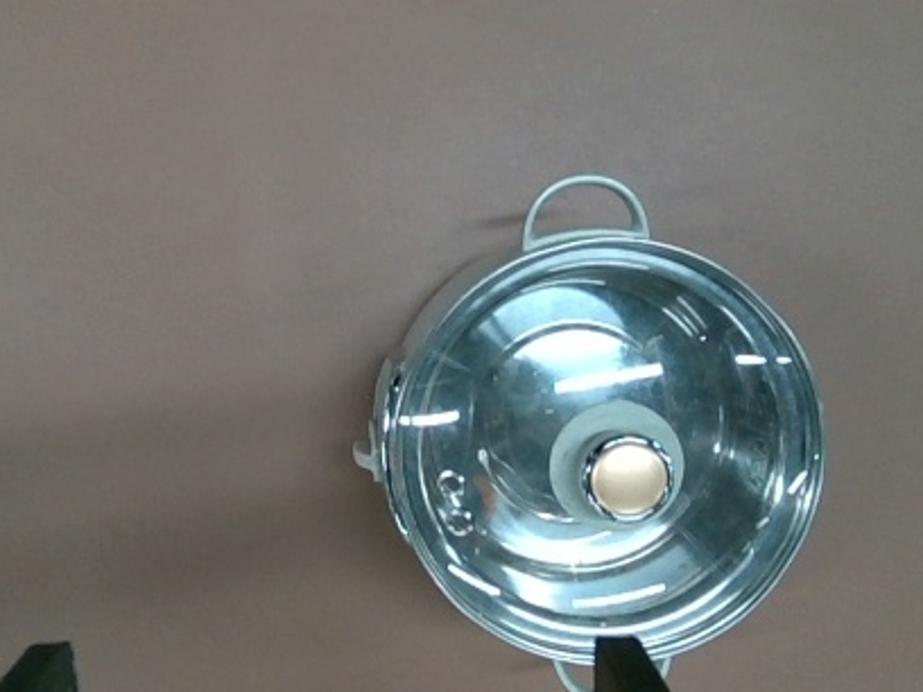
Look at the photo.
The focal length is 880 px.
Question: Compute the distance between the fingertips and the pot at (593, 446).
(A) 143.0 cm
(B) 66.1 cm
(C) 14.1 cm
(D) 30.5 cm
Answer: D

